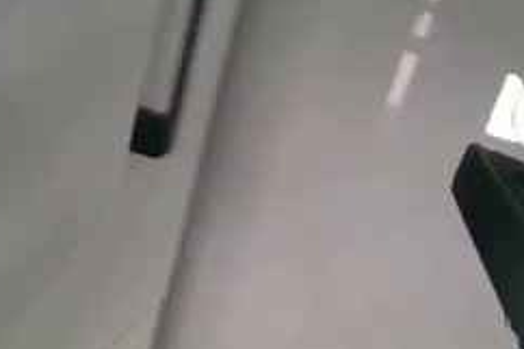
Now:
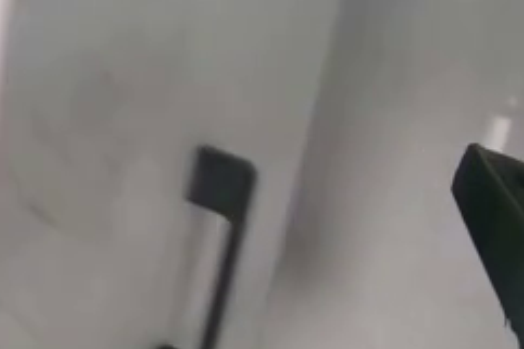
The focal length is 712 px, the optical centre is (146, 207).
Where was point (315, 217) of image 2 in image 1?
[247, 94]
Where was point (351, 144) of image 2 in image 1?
out of view
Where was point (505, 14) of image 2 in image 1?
out of view
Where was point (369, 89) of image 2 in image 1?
out of view
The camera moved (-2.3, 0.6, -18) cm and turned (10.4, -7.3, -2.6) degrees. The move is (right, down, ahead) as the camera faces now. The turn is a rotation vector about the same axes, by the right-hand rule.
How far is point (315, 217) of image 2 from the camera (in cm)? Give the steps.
Match in image 1: (247, 94)
Lens distortion: small
Corrected for the turn = (247, 94) rotated by (-10.4, 7.3, 2.6) degrees = (342, 230)
Shift in x = 342 − 315 = 27 px
Pixels from centre = 342 − 146 = 196 px
Depth = (focal length × move right − pixels from centre × move ahead) ÷ shift = (712 × (-2.3) − 196 × (-18)) ÷ 27 = (-1637.6 − (-3528)) ÷ 27 = 1890.4 ÷ 27 = 70.0 cm
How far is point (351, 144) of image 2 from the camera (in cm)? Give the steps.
Match in image 1: out of view, so can't triangulate
Depth ≈ 66.2 cm
